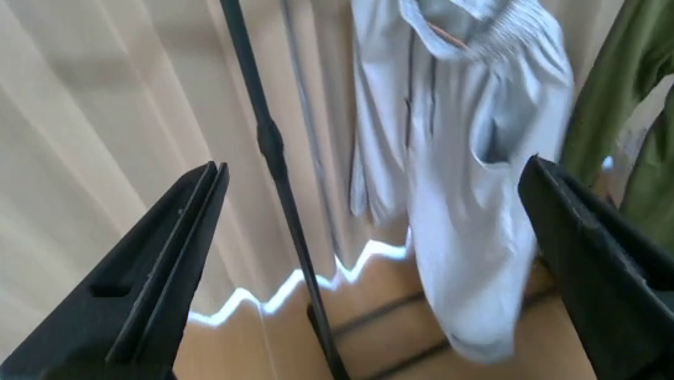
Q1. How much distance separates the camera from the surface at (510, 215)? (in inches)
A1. 21.0 inches, roughly.

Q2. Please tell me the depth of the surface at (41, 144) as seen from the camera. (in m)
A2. It's 0.748 meters away.

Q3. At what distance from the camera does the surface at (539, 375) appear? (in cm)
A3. About 106.0 centimeters.

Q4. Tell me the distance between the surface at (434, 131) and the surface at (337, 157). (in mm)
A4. That's roughly 366 millimeters.

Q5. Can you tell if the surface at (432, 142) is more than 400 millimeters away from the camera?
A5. Yes.

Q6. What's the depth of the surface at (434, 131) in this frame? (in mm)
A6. The surface at (434, 131) sits about 623 millimeters away.

